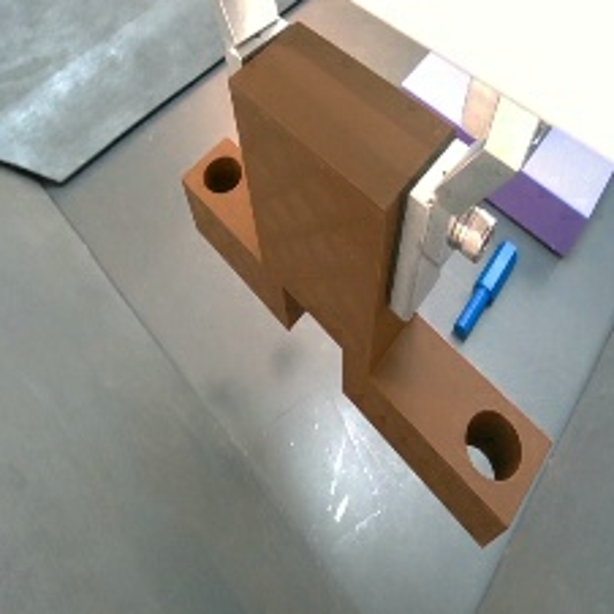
**Question:** Does the spot at column 47, row 425 or the spot at column 563, row 262 sit farther from the camera?
**Answer:** the spot at column 563, row 262

**Question:** what depth is the spot at column 498, row 161 at
Round it.
**Answer:** approximately 9 cm

**Question:** Which is farther away in this picture, the spot at column 547, row 362 or the spot at column 120, row 601?
**Answer:** the spot at column 547, row 362

**Question:** How far from the spot at column 408, row 110 is the spot at column 47, row 425? Round it.
**Answer:** approximately 26 cm

**Question:** Could you check which is nearer to the camera, the spot at column 408, row 110 or the spot at column 332, row 487?
**Answer:** the spot at column 408, row 110

